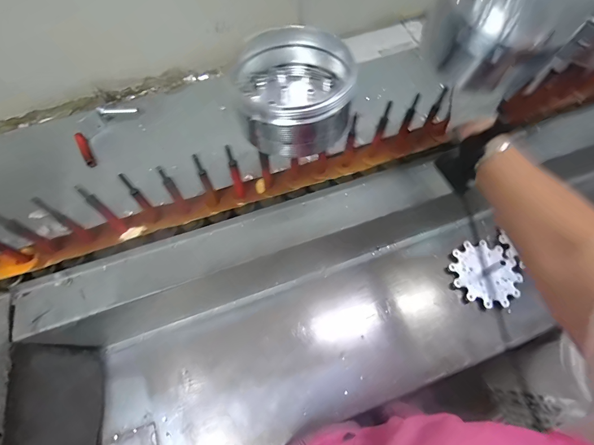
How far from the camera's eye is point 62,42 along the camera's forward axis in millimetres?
716

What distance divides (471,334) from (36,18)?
115.3 cm

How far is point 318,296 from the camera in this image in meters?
0.687

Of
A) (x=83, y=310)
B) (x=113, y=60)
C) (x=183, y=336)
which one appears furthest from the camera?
(x=113, y=60)

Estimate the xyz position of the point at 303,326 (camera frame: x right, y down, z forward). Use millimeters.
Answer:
(14, 220, 665)

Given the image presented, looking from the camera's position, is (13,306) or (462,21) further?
(13,306)

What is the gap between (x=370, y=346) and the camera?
0.648 m

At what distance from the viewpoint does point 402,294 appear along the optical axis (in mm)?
703

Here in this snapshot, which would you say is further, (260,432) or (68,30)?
(68,30)

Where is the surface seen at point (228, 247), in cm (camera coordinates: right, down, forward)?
(-12.3, 4.5, 56.5)

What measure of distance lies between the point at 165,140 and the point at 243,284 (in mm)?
355

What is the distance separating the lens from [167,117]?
68.5 cm

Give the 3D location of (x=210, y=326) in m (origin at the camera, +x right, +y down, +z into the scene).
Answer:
(-0.185, 0.222, 0.670)

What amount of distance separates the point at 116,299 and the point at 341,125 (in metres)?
0.448

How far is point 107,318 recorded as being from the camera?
0.633 metres

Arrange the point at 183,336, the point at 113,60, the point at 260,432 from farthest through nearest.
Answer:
1. the point at 113,60
2. the point at 183,336
3. the point at 260,432

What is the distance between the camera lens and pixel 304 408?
0.610 metres

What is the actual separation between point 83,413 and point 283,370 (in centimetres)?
35.8

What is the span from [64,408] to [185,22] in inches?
34.09

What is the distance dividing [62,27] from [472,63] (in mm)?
847

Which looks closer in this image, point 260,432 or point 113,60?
point 260,432

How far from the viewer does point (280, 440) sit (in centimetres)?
58.7

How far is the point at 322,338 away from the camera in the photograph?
657 millimetres
